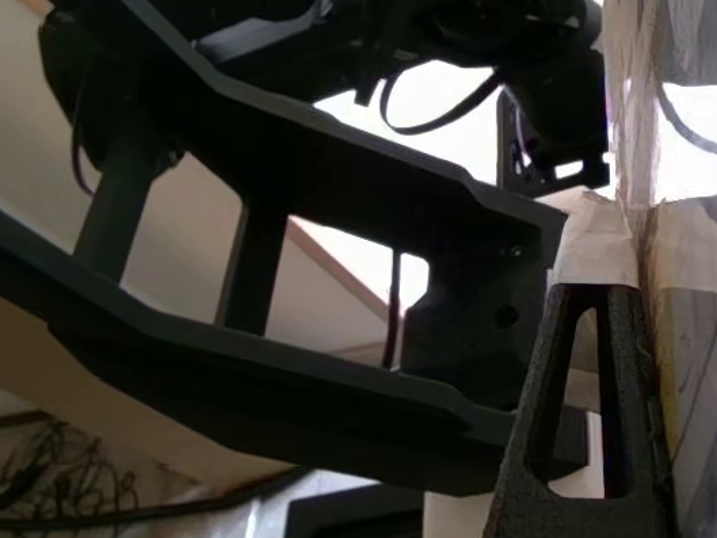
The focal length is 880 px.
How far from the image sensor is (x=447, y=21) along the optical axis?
53.5 centimetres

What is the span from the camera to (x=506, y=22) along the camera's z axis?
53.4 cm

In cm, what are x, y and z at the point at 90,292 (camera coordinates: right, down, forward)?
(-5.6, 0.5, 21.0)

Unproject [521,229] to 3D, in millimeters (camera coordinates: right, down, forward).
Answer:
(52, -13, 284)

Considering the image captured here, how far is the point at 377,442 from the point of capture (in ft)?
0.790

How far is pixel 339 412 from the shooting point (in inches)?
9.11

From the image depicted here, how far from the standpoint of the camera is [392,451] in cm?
24.5

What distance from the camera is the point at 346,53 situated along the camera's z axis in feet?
1.853

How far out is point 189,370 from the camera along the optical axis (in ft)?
0.724

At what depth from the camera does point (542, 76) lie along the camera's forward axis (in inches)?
22.75

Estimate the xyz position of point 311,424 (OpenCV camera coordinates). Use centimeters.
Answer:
(-1.1, 3.9, 23.4)

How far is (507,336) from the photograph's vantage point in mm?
268
